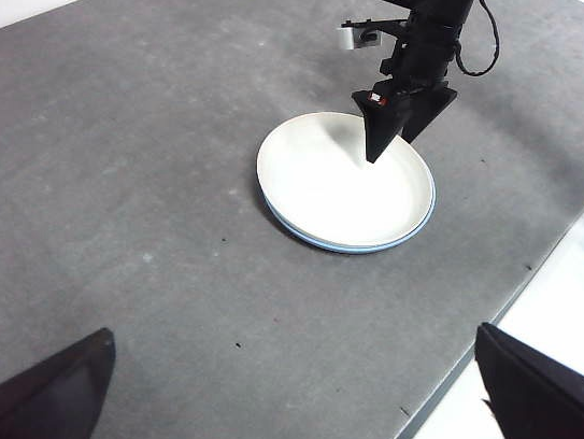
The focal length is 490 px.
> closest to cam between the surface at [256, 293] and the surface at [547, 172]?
The surface at [256, 293] is closest.
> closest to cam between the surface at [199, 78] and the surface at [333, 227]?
The surface at [333, 227] is closest.
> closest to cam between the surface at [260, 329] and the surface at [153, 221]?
The surface at [260, 329] is closest.
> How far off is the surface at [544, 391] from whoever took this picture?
Its depth is about 9 cm.
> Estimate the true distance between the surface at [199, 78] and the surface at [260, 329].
approx 40 cm
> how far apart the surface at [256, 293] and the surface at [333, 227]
The distance is about 11 cm.
